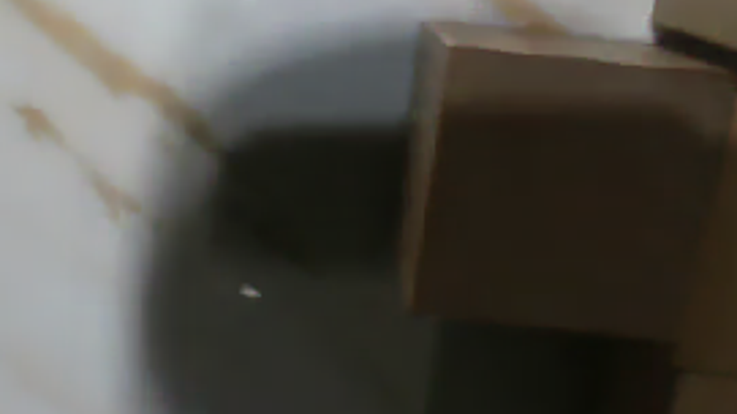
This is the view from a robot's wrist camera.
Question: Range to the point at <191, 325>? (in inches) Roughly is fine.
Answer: 13 in.

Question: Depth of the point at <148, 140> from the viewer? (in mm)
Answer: 311 mm.

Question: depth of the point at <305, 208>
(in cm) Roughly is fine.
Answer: 32 cm.

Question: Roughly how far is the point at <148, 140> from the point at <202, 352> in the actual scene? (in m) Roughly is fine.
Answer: 0.06 m.

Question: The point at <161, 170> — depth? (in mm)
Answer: 313 mm.

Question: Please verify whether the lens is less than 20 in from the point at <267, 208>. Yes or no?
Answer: Yes.

